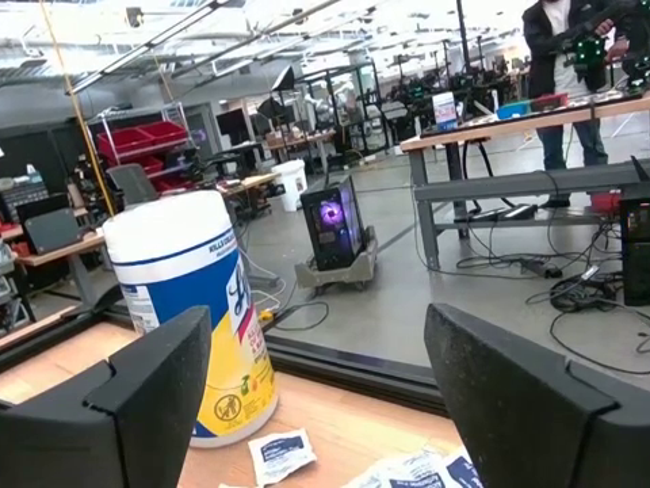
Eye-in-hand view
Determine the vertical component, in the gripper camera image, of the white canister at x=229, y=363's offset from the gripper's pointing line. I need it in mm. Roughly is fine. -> down: 171
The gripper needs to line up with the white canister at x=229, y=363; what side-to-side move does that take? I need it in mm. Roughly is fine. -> left: 48
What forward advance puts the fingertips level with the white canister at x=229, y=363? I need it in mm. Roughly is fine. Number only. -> 221
